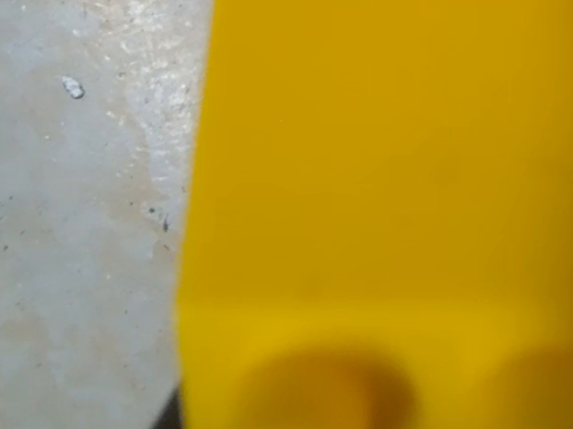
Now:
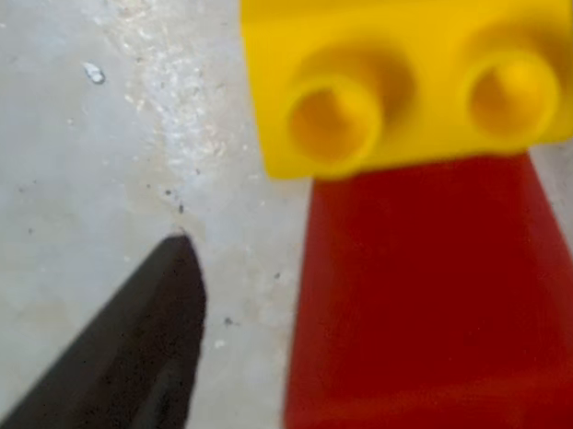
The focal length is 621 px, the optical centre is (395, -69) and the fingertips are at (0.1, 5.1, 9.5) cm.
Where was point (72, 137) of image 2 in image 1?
[49, 153]
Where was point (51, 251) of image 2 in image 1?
[27, 268]
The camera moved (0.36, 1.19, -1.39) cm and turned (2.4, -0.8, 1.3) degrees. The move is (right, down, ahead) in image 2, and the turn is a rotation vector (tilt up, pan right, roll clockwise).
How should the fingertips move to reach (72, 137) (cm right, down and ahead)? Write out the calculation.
Same point in image 1: (49, 153)
Lens distortion: small
With the camera's turn undone = (49, 153) rotated by (-2.4, 0.8, -1.3) degrees = (60, 189)
Disparity in y = 189 − 137 = 52 px
Pixels from centre = 189 − (-69) = 258 px
Depth = (focal length × move down − pixels from centre × move ahead) / disparity = (621 × 1.19 − 258 × (-1.39)) / 52 = (738.99 − (-358.62)) / 52 = 1097.61 / 52 = 21.1 cm
Right of the camera ≈ -11.0 cm
Down from the camera ≈ 6.6 cm
Offset = (right, down, depth) − fingertips = (-11.0, 6.6, 21.1) − (0.1, 5.1, 9.5) = (-11.1, 1.5, 11.6) cm
Would the fingertips close on that exact spot? no
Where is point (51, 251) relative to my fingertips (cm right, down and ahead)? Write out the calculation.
Same point in image 1: (27, 268)
Lens distortion: small
With the camera's turn undone = (27, 268) rotated by (-2.4, 0.8, -1.3) degrees = (38, 308)
Disparity in y = 308 − 251 = 57 px
Pixels from centre = 308 − (-69) = 377 px
Depth = (focal length × move down − pixels from centre × move ahead) / disparity = (621 × 1.19 − 377 × (-1.39)) / 57 = (738.99 − (-524.03)) / 57 = 1263.02 / 57 = 22.2 cm
Right of the camera ≈ -12.4 cm
Down from the camera ≈ 10.7 cm
Offset = (right, down, depth) − fingertips = (-12.4, 10.7, 22.2) − (0.1, 5.1, 9.5) = (-12.5, 5.6, 12.7) cm
Would the fingertips close on that exact spot? no
